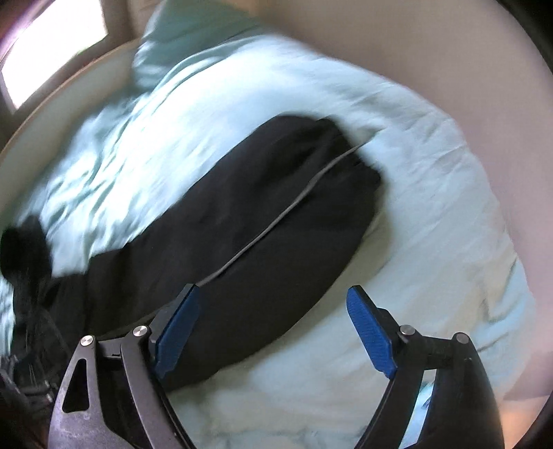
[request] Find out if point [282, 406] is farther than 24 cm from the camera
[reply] Nope
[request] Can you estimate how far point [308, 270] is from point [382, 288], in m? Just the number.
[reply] 0.065
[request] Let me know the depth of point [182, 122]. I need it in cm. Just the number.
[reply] 27.0
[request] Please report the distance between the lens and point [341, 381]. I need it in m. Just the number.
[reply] 0.126
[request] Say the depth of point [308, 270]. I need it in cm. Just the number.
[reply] 15.3
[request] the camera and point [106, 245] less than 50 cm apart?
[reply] Yep
